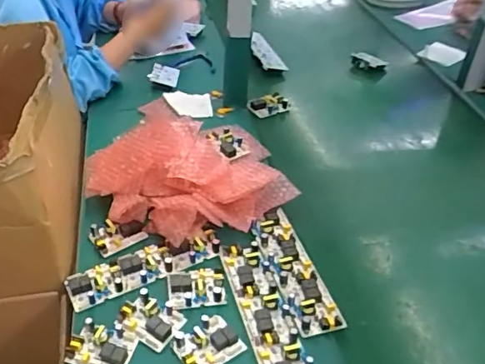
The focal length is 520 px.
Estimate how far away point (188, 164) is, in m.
0.828
